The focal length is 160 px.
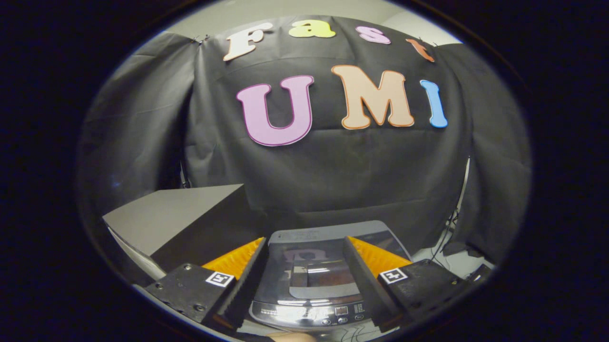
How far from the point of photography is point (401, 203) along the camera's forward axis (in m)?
0.607

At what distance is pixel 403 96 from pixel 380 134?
22.4 cm

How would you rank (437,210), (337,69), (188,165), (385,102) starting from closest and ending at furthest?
(337,69)
(385,102)
(188,165)
(437,210)

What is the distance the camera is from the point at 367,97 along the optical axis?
45.3 cm

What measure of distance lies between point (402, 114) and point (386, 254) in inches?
23.64

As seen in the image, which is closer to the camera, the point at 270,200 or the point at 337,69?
the point at 337,69

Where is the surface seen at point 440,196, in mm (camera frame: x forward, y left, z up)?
(600, -697, -120)

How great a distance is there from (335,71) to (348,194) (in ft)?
1.789

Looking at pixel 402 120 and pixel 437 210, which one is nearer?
pixel 402 120

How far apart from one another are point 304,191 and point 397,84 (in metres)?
0.635

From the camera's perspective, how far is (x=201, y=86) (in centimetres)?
46.2

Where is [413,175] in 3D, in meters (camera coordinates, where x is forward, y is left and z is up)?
(0.566, -0.454, 0.011)

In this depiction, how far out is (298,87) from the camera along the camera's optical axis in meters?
0.465

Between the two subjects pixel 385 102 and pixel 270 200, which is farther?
pixel 270 200

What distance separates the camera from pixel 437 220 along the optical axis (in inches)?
25.94

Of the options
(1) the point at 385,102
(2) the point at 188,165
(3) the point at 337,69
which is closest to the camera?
(3) the point at 337,69

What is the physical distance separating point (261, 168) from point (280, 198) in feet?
0.532

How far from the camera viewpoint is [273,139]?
1.835ft

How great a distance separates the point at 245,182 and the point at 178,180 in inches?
12.74

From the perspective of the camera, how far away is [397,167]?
0.558 m

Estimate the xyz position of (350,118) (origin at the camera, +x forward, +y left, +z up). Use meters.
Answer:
(0.475, -0.141, 0.226)

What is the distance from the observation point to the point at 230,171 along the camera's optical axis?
0.614 metres

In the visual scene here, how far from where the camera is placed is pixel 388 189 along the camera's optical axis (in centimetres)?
58.9
